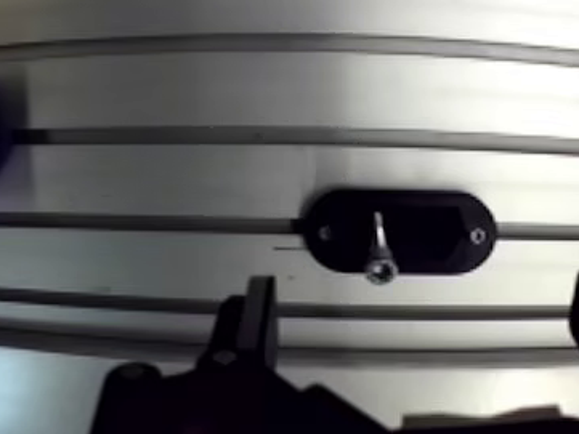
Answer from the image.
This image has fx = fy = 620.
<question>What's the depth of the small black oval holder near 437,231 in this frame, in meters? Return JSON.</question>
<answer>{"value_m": 0.314}</answer>
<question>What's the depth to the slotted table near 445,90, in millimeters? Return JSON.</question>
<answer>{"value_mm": 313}</answer>
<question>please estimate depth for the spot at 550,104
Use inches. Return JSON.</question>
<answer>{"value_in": 12.2}</answer>
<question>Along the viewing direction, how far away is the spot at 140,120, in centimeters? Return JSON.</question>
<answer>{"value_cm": 32.8}</answer>
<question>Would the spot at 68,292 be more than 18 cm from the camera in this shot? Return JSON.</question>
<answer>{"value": true}</answer>
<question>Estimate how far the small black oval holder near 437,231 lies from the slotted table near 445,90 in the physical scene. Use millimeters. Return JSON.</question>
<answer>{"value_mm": 75}</answer>
